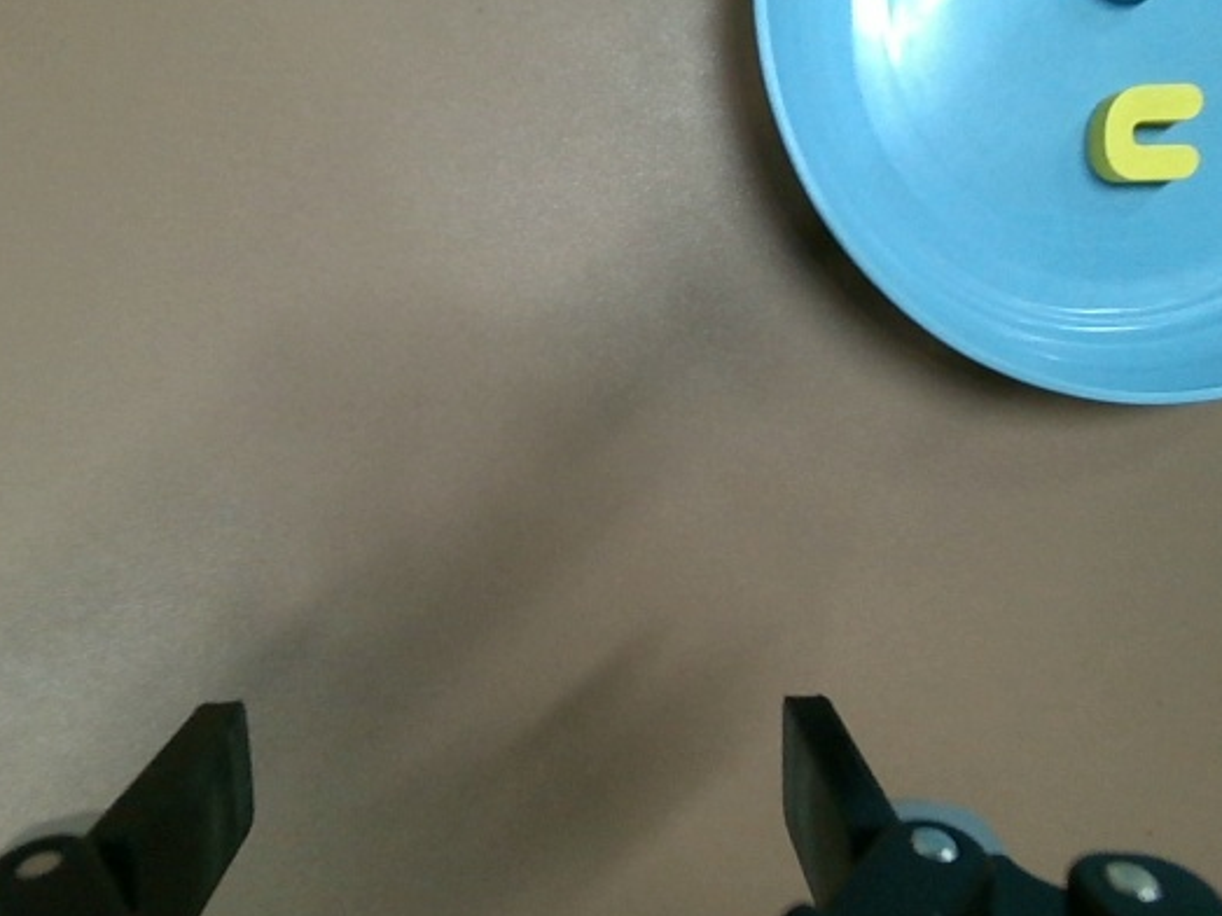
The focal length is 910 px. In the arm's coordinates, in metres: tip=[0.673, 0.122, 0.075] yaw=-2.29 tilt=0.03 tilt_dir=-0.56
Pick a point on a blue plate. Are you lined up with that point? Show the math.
Blue plate: pixel (942, 52)
Where the gripper would land: (535, 580)
Error right in the picture ≈ 0.105 m
Error up in the picture ≈ 0.136 m
Picture right, in the arm's axes = (cos(yaw), sin(yaw)) = (cos(-2.29), sin(-2.29)) = (-0.659, -0.752)
Picture up, in the arm's axes = (-sin(yaw), cos(yaw)) = (0.752, -0.659)
Move = error right · picture right + error up · picture up = 0.105 · (-0.659, -0.752) + 0.136 · (0.752, -0.659) = (0.033, -0.169) m
Target = tip + move = (0.673, 0.122) + (0.033, -0.169) = (0.706, -0.047) m
Distance to move = √(0.033² + (-0.169)²) = 0.172 m
Lined up (within 0.02 m)? 0.172 ≥ 0.02, so no
